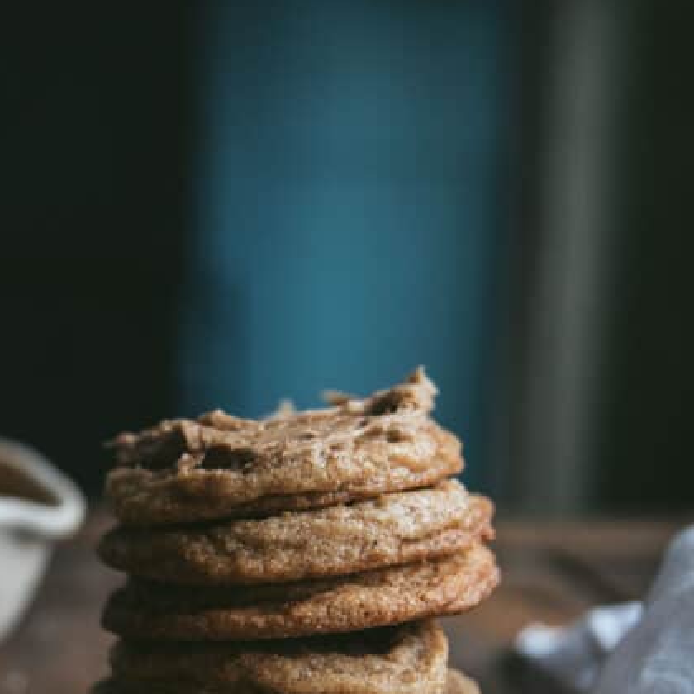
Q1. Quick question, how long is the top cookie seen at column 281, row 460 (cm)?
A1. ~6.9 cm

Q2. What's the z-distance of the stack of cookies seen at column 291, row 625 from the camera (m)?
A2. ~0.436 m

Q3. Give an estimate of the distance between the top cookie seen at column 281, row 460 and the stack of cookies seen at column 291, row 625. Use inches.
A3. ~1.3 in

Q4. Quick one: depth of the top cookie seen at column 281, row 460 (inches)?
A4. ~17.3 in

